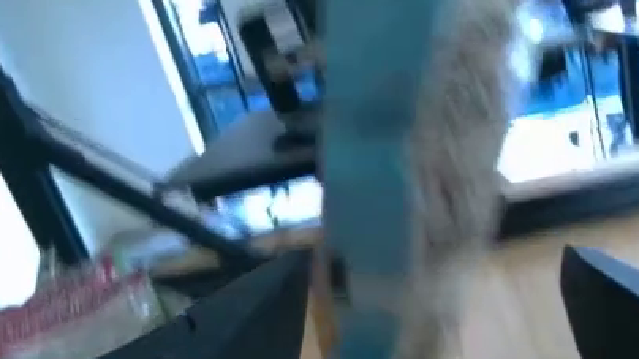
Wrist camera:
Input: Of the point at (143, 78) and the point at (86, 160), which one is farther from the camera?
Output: The point at (143, 78) is the more distant one.
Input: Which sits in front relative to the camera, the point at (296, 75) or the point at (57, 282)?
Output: The point at (296, 75).
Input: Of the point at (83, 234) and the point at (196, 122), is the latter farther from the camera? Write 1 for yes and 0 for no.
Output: 1
